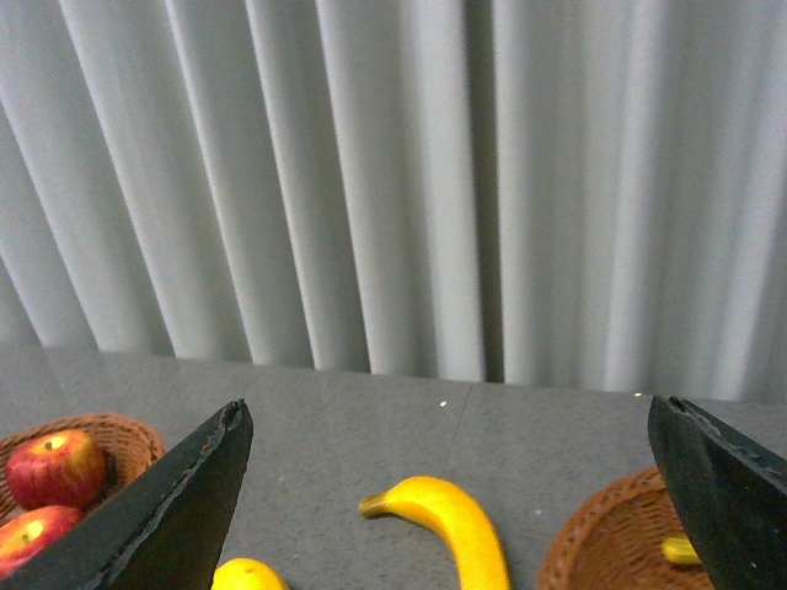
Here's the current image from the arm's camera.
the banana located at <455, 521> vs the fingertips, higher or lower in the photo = Lower.
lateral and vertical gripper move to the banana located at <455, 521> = Right by 4 cm, down by 26 cm.
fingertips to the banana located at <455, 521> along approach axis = 16 cm.
